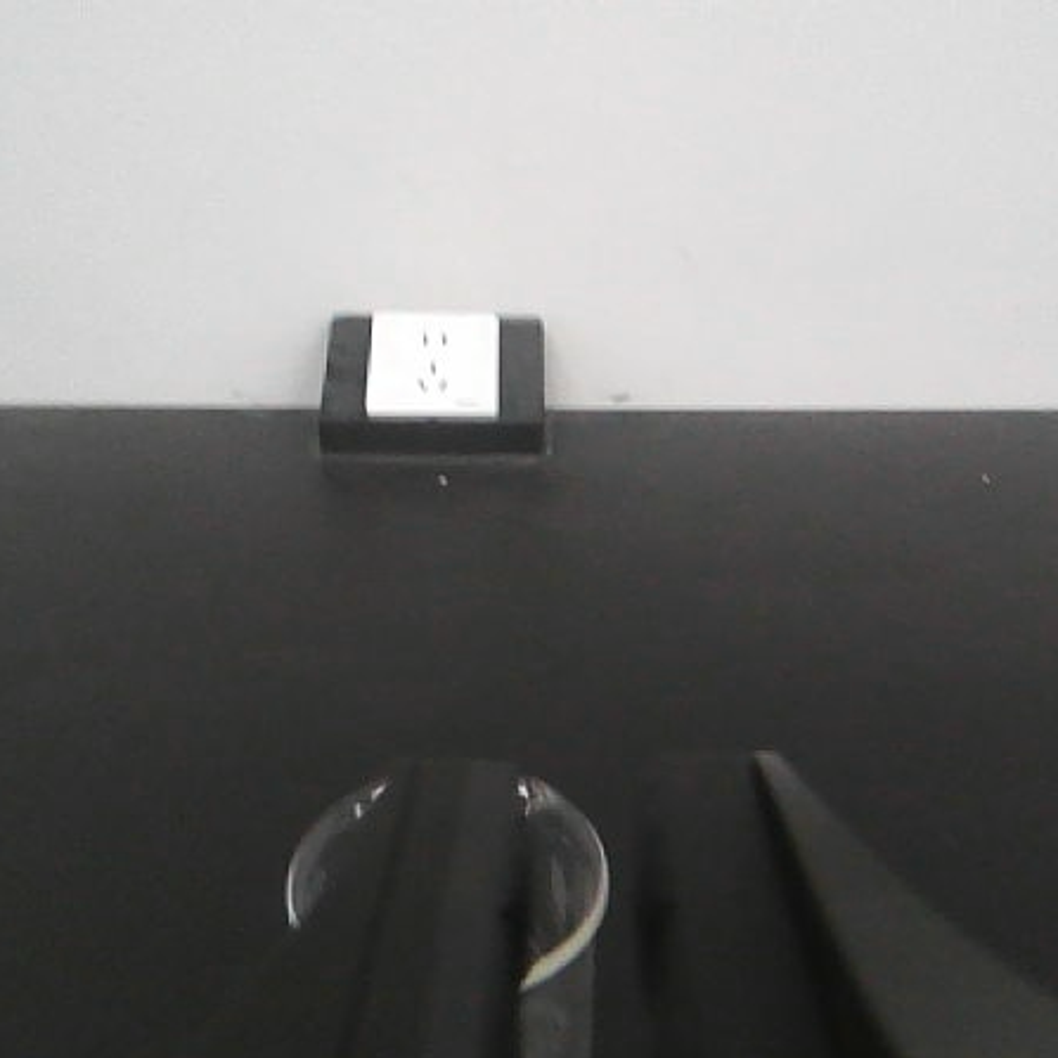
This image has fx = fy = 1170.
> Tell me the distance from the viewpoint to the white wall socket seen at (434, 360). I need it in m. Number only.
0.780
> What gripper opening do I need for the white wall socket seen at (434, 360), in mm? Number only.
86
